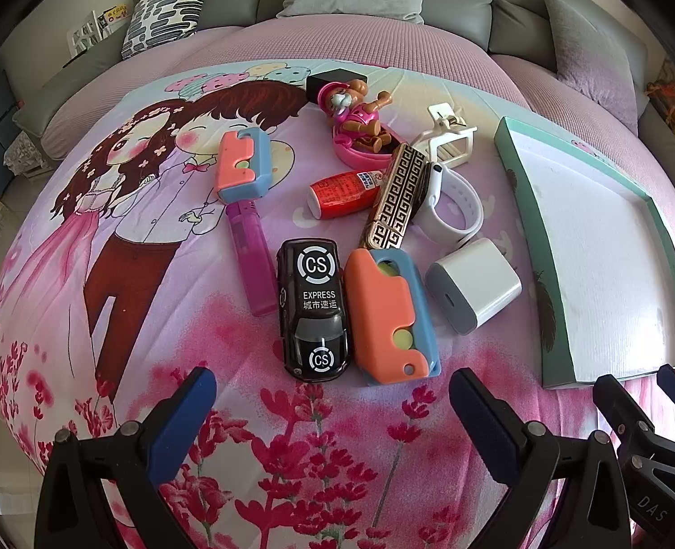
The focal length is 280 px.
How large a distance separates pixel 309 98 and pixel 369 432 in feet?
0.935

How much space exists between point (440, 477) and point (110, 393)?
0.645ft

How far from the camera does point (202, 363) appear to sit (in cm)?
13.1

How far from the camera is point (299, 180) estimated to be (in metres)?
0.192

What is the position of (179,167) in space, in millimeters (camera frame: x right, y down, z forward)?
(-139, -97, 203)

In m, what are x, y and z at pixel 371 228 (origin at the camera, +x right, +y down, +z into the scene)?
(0.019, -0.026, 0.150)

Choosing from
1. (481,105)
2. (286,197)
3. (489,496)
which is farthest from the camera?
(481,105)

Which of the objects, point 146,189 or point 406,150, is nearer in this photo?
point 406,150

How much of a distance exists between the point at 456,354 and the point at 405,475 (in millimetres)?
69

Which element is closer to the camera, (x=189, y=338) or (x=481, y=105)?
(x=189, y=338)

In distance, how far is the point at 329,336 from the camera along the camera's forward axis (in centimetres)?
12.2

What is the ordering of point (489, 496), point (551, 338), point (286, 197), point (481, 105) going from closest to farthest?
1. point (489, 496)
2. point (551, 338)
3. point (286, 197)
4. point (481, 105)

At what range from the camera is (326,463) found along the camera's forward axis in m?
0.109

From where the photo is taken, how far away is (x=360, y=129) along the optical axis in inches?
6.96

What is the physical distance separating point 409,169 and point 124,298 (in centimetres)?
20.8

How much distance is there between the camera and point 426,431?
0.116 metres

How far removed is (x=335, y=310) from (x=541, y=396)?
137mm

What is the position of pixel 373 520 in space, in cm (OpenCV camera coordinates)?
(1.8, 11.8, 9.3)

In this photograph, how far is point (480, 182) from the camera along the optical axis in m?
0.195

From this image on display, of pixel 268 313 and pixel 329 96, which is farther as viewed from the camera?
pixel 329 96

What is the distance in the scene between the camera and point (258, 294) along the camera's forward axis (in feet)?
0.472

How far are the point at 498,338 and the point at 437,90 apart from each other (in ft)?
0.954

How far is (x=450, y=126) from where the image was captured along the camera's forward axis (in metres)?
0.169
